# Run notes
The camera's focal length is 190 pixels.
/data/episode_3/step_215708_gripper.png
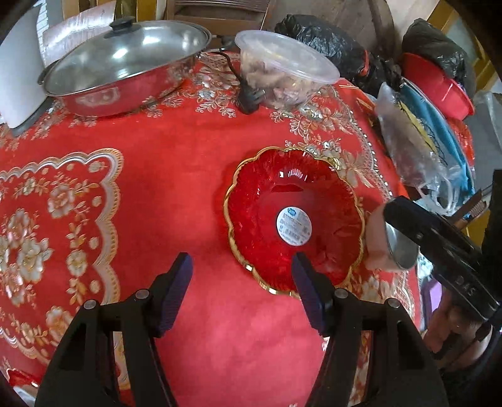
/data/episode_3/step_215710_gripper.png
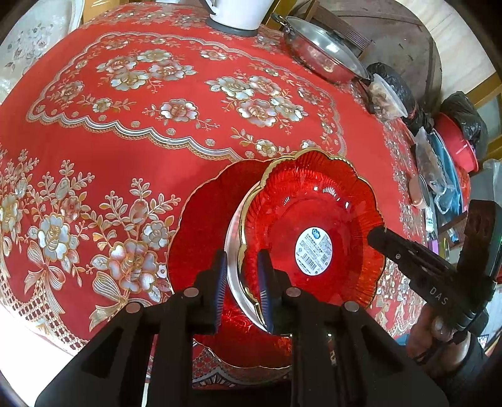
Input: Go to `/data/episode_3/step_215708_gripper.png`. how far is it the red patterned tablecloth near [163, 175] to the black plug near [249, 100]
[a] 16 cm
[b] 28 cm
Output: a
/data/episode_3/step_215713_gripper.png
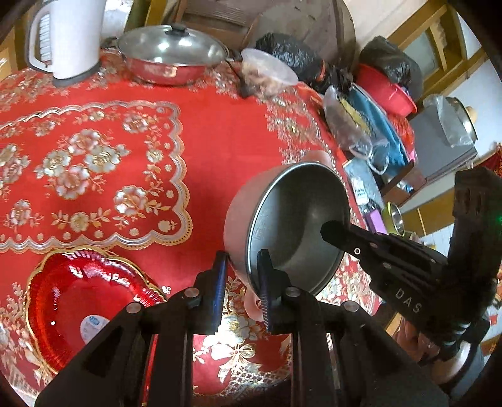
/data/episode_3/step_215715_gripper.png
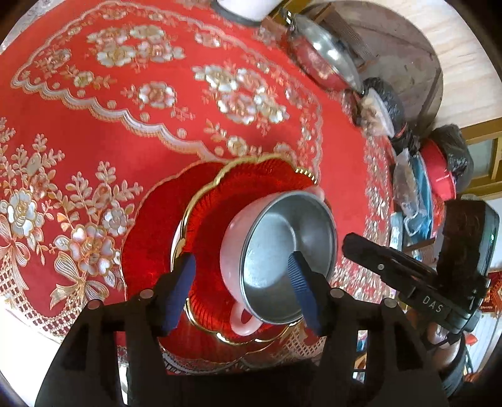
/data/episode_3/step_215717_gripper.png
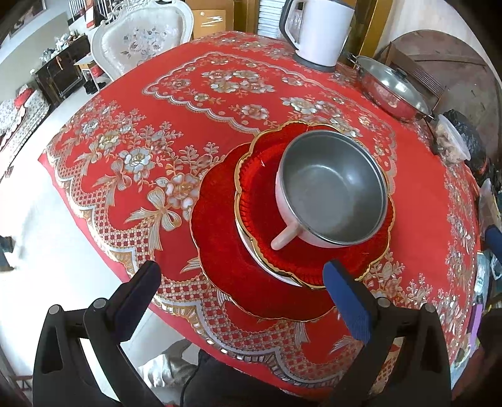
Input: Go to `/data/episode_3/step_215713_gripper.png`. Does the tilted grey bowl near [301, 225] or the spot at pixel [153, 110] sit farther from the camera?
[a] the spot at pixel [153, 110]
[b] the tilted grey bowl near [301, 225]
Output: a
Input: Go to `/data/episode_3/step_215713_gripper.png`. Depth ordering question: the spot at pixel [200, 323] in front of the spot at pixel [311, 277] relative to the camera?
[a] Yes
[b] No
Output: a
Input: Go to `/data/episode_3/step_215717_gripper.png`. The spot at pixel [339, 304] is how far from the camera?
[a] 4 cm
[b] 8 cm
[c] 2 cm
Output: b
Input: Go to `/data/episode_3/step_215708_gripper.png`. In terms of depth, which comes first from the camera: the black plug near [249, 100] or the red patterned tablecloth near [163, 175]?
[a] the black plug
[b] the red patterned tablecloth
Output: b
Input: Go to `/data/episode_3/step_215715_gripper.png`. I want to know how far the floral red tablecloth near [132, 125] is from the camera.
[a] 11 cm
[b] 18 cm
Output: b
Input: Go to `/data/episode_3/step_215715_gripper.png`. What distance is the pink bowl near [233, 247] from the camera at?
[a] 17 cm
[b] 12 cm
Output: b
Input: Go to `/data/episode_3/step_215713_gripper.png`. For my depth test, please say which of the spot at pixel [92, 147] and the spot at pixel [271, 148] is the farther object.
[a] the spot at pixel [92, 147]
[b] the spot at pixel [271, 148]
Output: b
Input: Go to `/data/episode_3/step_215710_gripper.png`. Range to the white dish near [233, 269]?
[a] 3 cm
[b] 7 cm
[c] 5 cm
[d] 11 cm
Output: d
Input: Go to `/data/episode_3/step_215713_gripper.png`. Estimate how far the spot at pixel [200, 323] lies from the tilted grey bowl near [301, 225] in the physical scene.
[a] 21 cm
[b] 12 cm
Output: b
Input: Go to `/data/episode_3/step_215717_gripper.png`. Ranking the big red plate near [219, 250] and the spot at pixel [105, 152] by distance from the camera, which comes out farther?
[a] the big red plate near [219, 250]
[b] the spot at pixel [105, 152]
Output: b
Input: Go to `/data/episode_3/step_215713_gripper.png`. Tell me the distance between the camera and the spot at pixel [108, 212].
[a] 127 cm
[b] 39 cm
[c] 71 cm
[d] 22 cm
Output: d
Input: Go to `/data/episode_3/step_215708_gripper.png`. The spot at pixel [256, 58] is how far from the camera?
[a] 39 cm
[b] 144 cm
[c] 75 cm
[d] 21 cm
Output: d
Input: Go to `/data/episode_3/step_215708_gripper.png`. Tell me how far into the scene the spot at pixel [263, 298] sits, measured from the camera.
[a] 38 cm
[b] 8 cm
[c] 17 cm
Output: c
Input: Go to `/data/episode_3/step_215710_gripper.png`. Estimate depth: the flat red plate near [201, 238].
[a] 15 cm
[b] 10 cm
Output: a
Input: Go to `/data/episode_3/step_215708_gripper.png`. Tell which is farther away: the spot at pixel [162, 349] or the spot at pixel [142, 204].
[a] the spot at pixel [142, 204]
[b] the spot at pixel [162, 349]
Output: a
